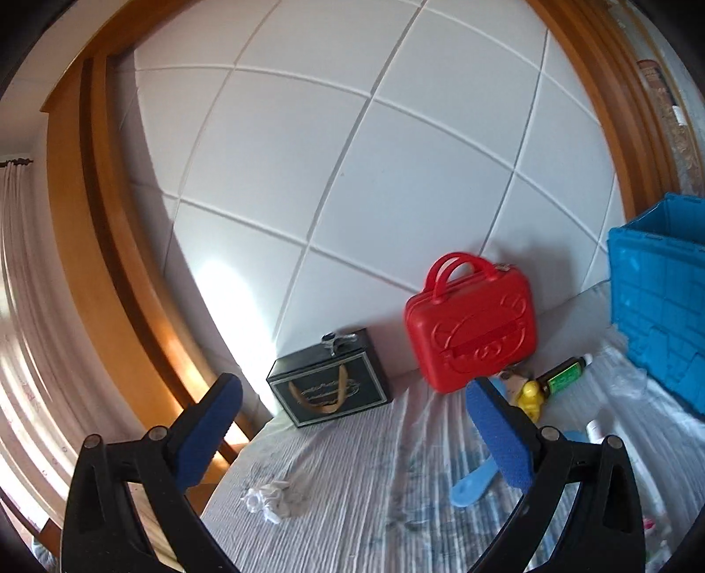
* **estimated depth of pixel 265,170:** 591 mm
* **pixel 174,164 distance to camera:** 585 mm
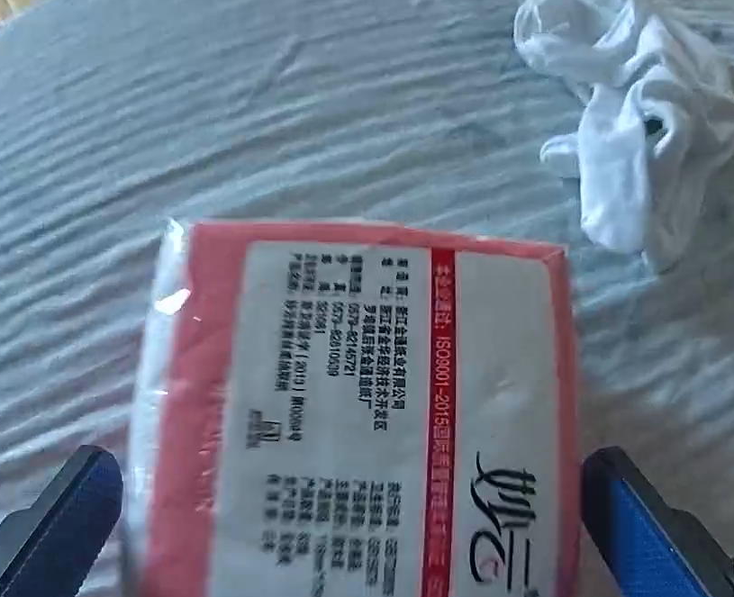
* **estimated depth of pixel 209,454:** 84 mm
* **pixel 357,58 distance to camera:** 188 mm
